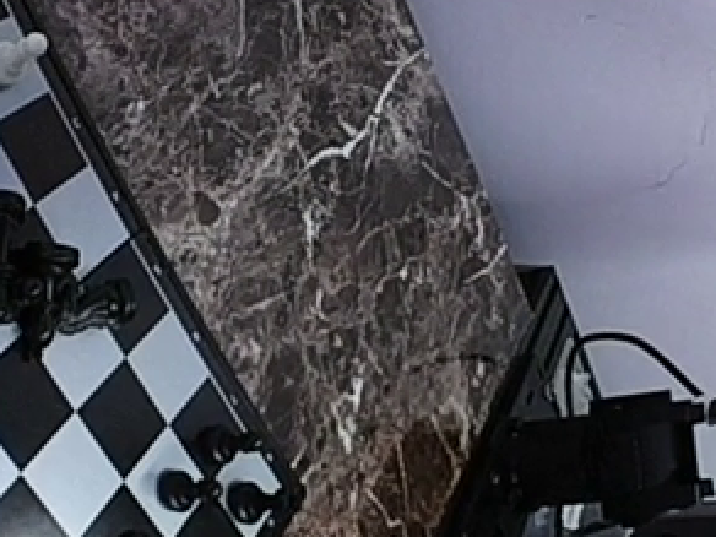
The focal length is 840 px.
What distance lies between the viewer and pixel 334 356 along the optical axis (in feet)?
1.439

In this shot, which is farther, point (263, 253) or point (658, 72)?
point (658, 72)

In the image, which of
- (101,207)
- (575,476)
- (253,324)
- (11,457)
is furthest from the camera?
(575,476)

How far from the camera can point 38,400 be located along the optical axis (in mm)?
262

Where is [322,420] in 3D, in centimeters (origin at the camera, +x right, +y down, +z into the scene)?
(-1.8, 7.6, 41.7)

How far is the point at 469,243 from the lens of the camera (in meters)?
0.607

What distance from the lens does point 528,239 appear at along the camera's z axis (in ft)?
2.441

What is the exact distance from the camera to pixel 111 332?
296 mm

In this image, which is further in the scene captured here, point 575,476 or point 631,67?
point 631,67

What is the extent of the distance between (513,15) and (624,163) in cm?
15.2

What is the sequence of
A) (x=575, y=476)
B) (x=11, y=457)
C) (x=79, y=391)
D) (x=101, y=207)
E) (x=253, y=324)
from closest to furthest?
(x=11, y=457)
(x=79, y=391)
(x=101, y=207)
(x=253, y=324)
(x=575, y=476)

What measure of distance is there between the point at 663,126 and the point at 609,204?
0.087 m

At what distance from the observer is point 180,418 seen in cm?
31.6

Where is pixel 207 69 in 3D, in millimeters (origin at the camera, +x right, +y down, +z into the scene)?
(-73, -95, 394)

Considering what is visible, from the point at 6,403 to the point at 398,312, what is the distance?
0.286 m

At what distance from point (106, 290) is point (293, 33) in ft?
0.764

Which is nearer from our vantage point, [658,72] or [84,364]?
[84,364]

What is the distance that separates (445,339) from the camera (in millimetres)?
546

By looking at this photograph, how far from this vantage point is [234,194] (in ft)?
1.296

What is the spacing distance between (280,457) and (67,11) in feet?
0.689

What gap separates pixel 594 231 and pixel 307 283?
36.7 centimetres

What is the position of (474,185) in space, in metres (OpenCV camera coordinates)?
(0.087, -0.063, 0.633)

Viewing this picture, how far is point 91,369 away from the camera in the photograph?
11.23 inches
